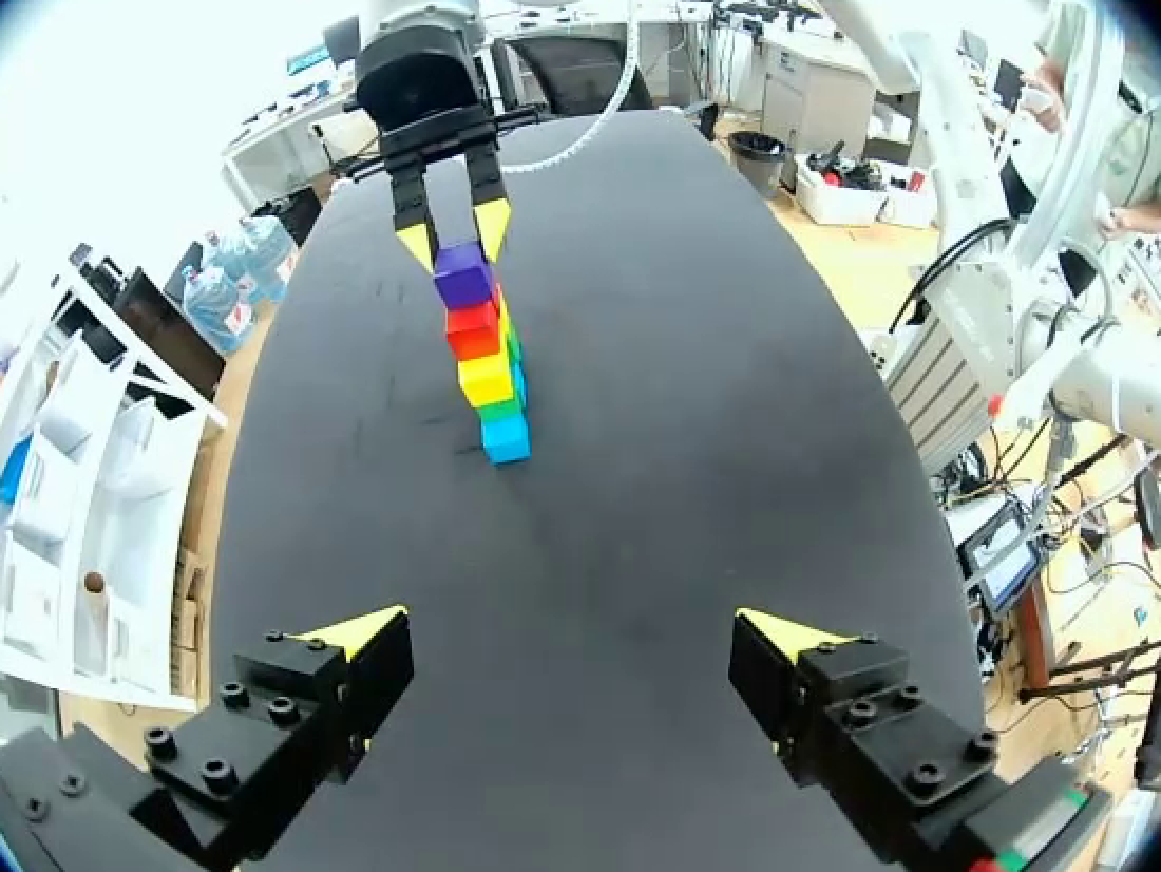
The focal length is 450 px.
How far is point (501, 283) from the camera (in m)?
0.454
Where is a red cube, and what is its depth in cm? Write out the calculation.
Position in the image: (471, 326)
Opposite edges: (449, 338), (500, 325)
Size in pixels = √((500 − 449)² + (338 − 325)²) = 53 px
True size ≈ 3.4 cm
Distance = focal length × true size / size in pixels = 450 × 3.4 / 53 = 28.9 cm
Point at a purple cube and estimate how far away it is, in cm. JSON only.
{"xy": [461, 264], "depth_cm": 24.6}
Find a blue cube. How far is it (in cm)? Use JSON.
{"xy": [503, 433], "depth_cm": 32.9}
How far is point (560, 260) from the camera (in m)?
0.458
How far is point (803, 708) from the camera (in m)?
0.066
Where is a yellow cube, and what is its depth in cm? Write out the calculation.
Position in the image: (486, 378)
Opposite edges: (458, 377), (510, 367)
Size in pixels = √((510 − 458)² + (377 − 367)²) = 53 px
True size ≈ 3.5 cm
Distance = focal length × true size / size in pixels = 450 × 3.5 / 53 = 29.7 cm
